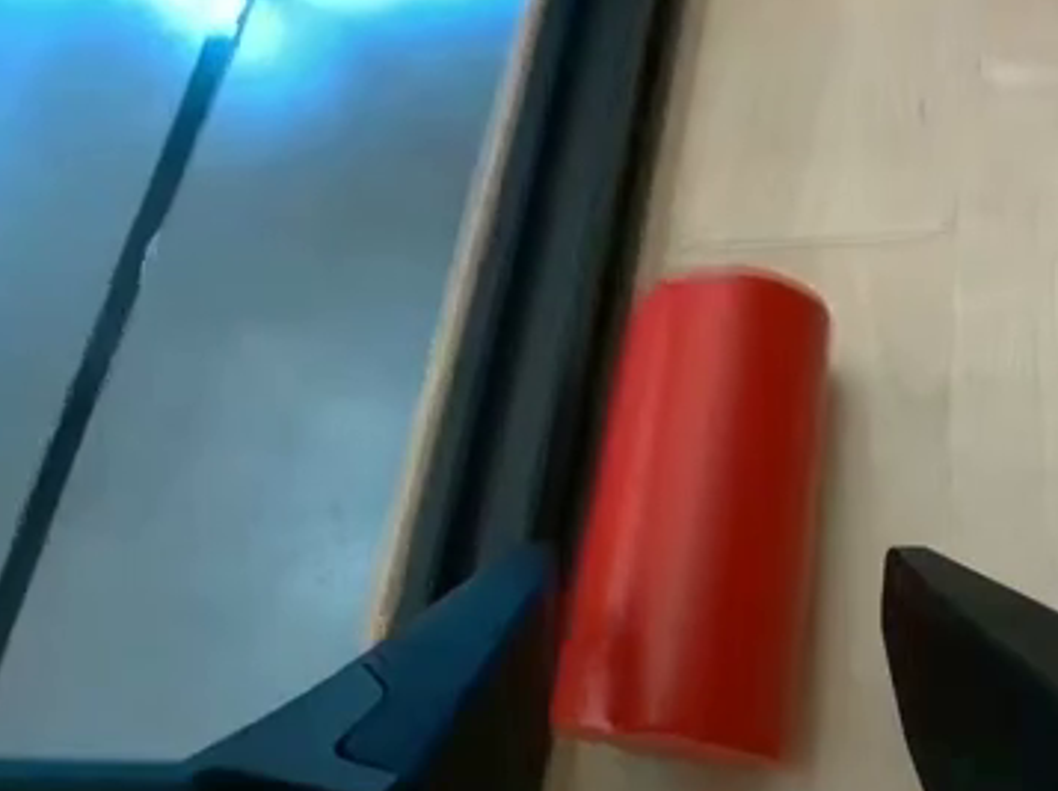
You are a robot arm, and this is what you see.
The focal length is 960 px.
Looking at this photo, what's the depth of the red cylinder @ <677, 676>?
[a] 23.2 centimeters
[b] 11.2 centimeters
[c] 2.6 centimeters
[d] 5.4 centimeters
b
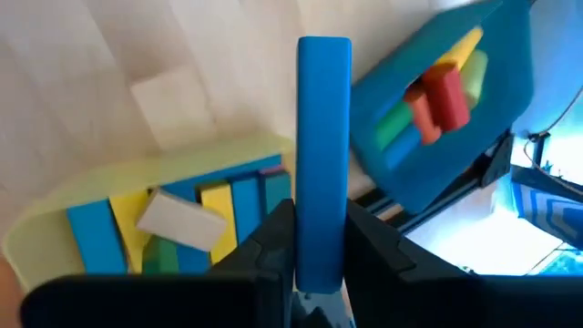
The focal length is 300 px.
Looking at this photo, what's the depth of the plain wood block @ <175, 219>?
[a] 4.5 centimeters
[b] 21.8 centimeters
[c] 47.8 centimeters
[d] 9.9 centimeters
b
